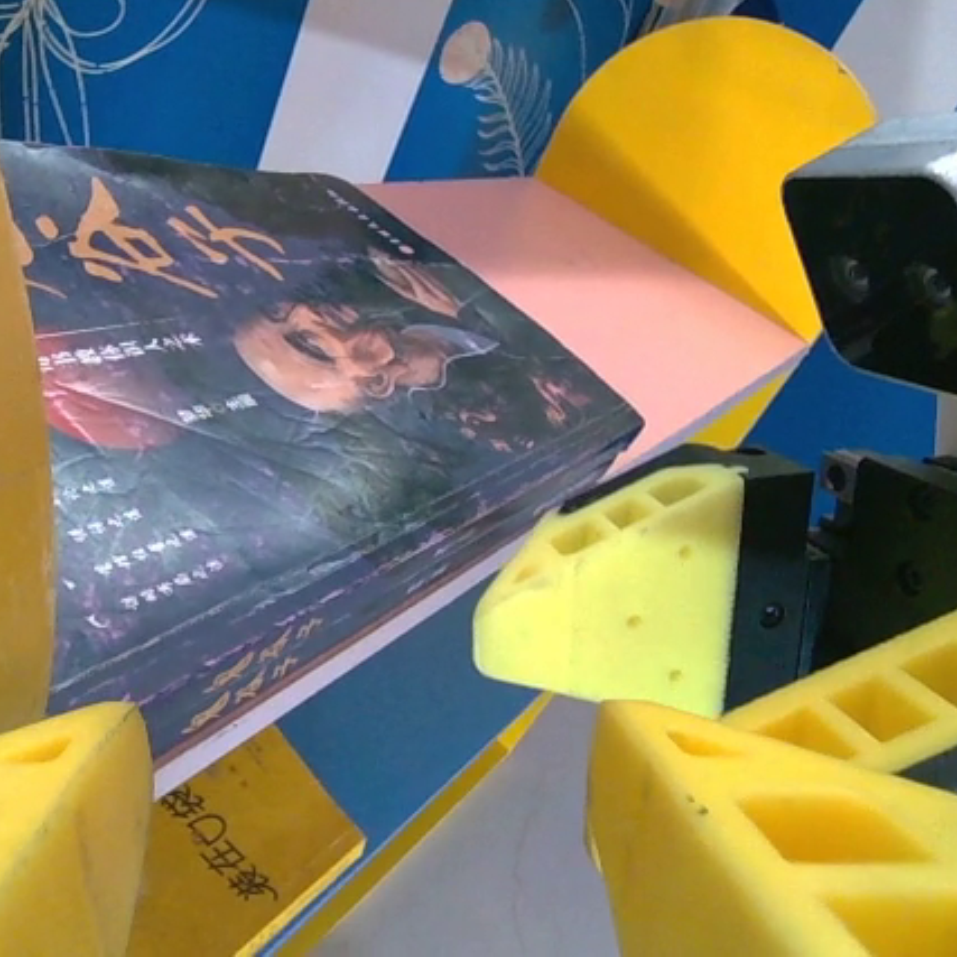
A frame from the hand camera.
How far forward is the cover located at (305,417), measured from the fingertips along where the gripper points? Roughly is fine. 11 cm.
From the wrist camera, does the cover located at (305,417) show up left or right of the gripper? Left.
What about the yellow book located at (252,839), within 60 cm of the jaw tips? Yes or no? Yes.
